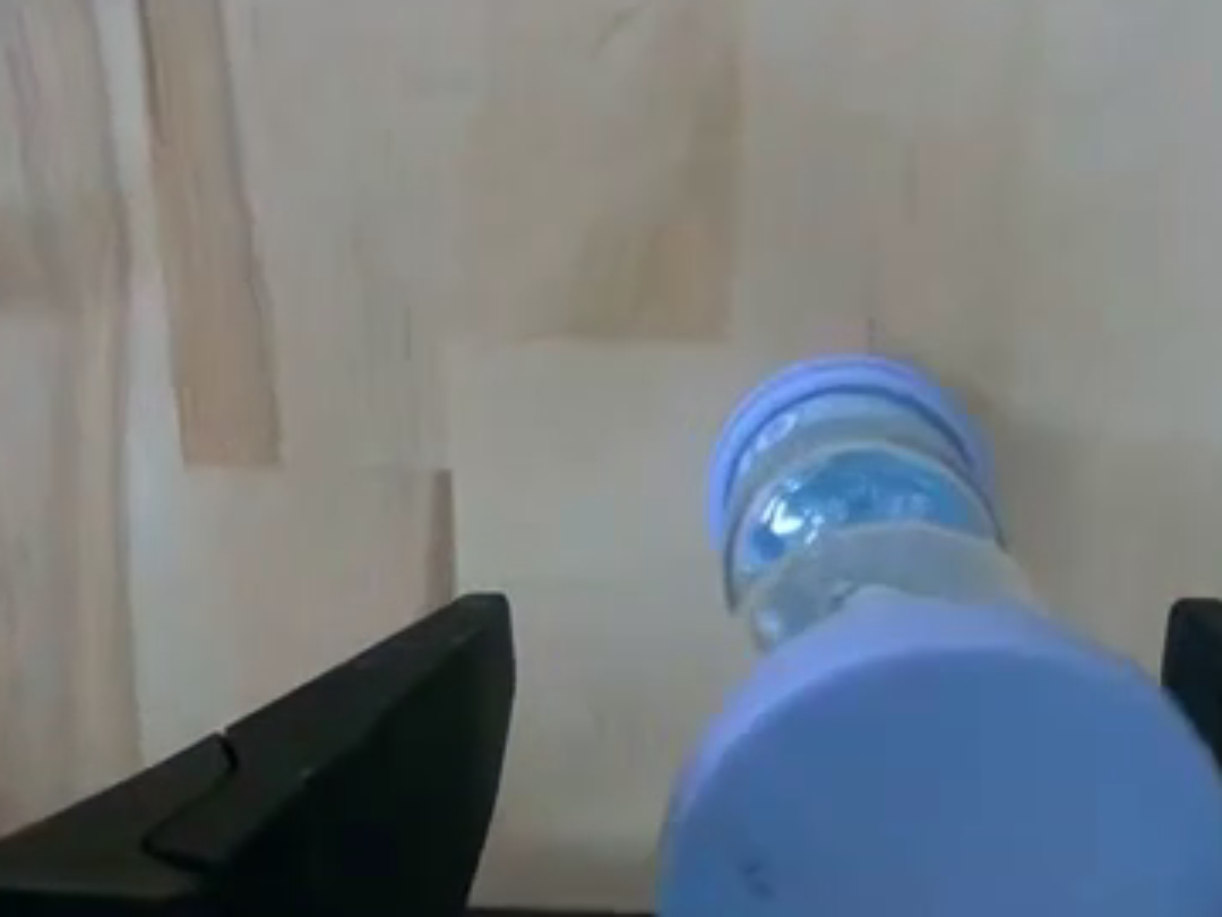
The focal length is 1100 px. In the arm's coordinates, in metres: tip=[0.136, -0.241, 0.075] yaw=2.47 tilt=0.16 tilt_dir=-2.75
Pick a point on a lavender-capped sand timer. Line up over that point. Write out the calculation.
Lavender-capped sand timer: at (958, 833)
Going straight down, the gripper lands at: (832, 656)
Gap right in the image ≈ 0.005 m
Gap up in the image ≈ -0.001 m
Image right, in the arm's axes = (cos(yaw), sin(yaw)) = (cos(2.47), sin(2.47)) = (-0.783, 0.622)
Image up, in the arm's axes = (-sin(yaw), cos(yaw)) = (-0.622, -0.783)
Move = gap right × image right + gap up × image up = 0.005 × (-0.783, 0.622) + (-0.001) × (-0.622, -0.783) = (-0.003, 0.004) m
New position = tip + move = (0.136, -0.241) + (-0.003, 0.004) = (0.133, -0.237) m
Length of the move = √((-0.003)² + 0.004²) = 0.005 m
Lined up to begin with (within 0.02 m)? 0.005 < 0.02, so yes
